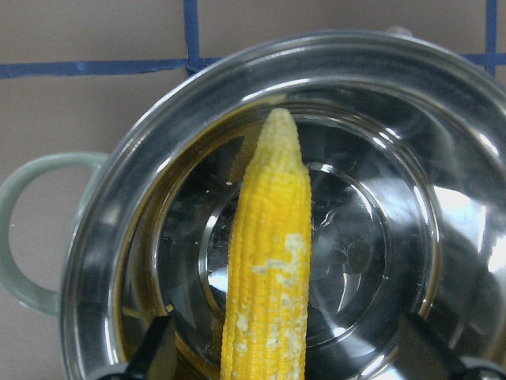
(1) Using the camera on the wrist, should the hand be nudged up or down to point right at the corn at pixel (x=264, y=328)?
Solution: down
(2) What is the depth gap between the gripper fingertips and the corn at pixel (x=264, y=328), along the approach direction only? Answer in cm. Just the number.
Solution: 2.9
